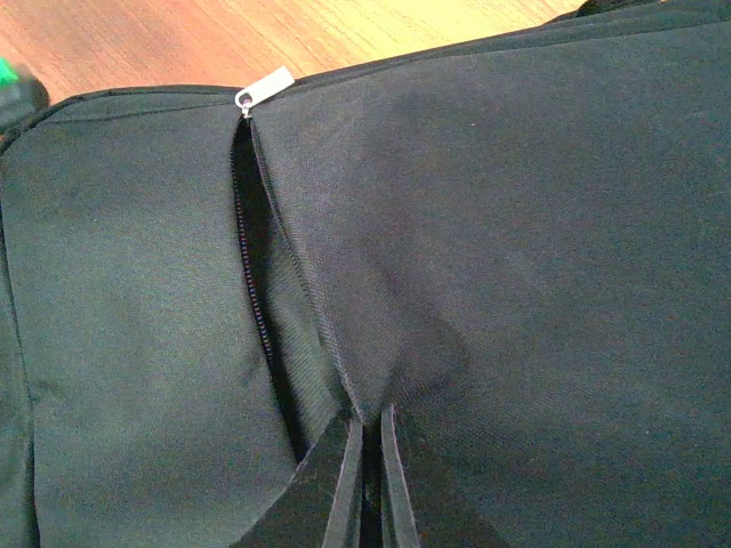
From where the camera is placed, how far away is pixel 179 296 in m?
0.157

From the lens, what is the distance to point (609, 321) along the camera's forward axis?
0.159 meters

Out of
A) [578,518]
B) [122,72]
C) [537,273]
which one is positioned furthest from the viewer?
[122,72]

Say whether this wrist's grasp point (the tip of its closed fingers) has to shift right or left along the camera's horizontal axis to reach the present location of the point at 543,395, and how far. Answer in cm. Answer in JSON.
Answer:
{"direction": "right", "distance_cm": 5.8}

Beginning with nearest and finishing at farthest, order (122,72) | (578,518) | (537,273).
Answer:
1. (578,518)
2. (537,273)
3. (122,72)

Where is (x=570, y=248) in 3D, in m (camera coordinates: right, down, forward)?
(0.077, -0.009, 0.168)

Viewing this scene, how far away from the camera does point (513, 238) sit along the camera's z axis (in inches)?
6.68

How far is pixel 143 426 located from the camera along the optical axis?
15.1 centimetres

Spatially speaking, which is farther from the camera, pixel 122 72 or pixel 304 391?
pixel 122 72

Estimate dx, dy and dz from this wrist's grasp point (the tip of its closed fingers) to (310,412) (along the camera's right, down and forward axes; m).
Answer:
(-0.021, 0.015, 0.060)

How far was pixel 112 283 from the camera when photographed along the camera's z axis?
0.162 meters

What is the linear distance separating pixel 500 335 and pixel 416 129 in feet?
0.282

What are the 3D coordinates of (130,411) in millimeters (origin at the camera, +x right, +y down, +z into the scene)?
(-81, 48, 153)

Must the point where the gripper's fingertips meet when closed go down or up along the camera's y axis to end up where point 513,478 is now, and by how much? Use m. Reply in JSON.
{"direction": "down", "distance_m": 0.031}

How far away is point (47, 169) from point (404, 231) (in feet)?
0.480

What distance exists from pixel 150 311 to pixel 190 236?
30 millimetres

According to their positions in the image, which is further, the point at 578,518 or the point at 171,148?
the point at 171,148

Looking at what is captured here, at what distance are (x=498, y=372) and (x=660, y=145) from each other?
11.4 cm

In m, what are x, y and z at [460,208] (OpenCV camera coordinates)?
(0.036, -0.025, 0.172)

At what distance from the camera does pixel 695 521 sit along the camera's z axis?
0.137m

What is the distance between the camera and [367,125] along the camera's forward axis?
0.175 meters

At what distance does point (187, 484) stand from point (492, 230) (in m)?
0.141

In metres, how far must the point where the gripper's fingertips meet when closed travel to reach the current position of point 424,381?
0.058

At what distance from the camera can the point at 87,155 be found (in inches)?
7.08

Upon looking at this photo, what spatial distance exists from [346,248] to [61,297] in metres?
0.107

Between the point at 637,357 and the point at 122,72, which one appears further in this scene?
the point at 122,72

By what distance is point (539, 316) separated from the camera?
159 mm
